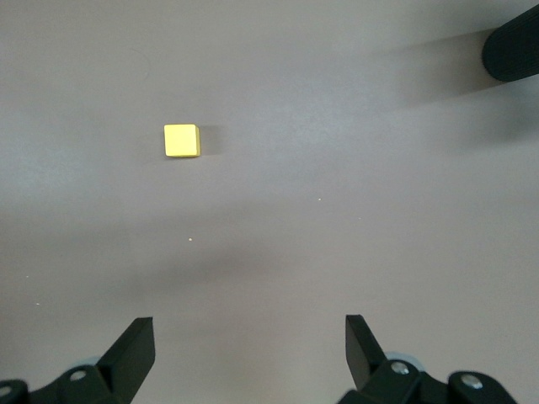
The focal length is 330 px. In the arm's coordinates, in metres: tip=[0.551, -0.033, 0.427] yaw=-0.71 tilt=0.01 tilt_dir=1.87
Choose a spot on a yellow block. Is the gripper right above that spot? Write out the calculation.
Yellow block: pixel (182, 138)
Going straight down, the gripper lands at: (265, 209)
Gap right in the picture ≈ -0.130 m
Gap up in the picture ≈ 0.125 m
Picture right, in the arm's axes = (cos(yaw), sin(yaw)) = (cos(-0.71), sin(-0.71)) = (0.758, -0.652)
Picture up, in the arm's axes = (-sin(yaw), cos(yaw)) = (0.652, 0.758)
Move = gap right · picture right + gap up · picture up = -0.130 · (0.758, -0.652) + 0.125 · (0.652, 0.758) = (-0.017, 0.180) m
Target = tip + move = (0.551, -0.033) + (-0.017, 0.180) = (0.534, 0.147) m
Length of the move = √((-0.017)² + 0.180²) = 0.181 m
Lined up (within 0.02 m)? 0.181 ≥ 0.02, so no
